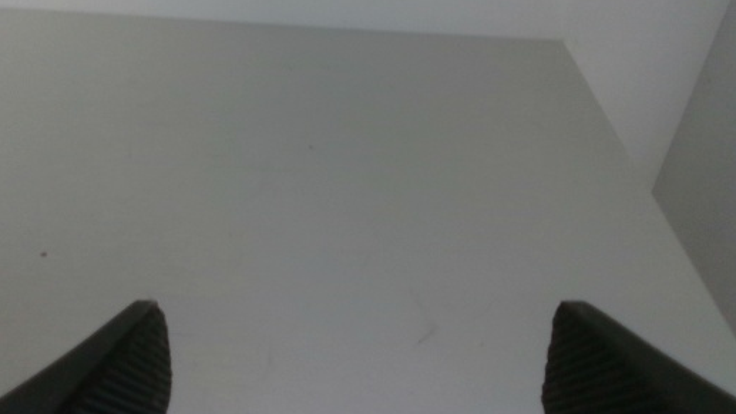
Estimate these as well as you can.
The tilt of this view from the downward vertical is 50°.
